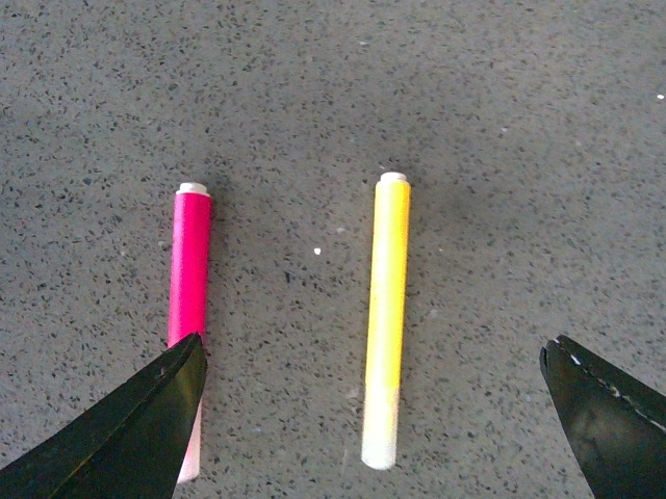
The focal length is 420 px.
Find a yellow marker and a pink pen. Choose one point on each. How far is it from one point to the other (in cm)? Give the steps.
Yellow marker: pixel (391, 197), depth ≈ 18.7 cm
Pink pen: pixel (193, 203), depth ≈ 18.7 cm
Difference in the image plane ≈ 9.0 cm
Depth difference = 18.7 - 18.7 = 0.0 cm
Distance = √(difference in the image plane² + depth difference²) = √(9.0² + 0.0²) = 9.0 cm
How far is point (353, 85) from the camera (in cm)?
20.3
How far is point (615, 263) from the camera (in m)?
0.193
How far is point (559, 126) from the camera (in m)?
0.199
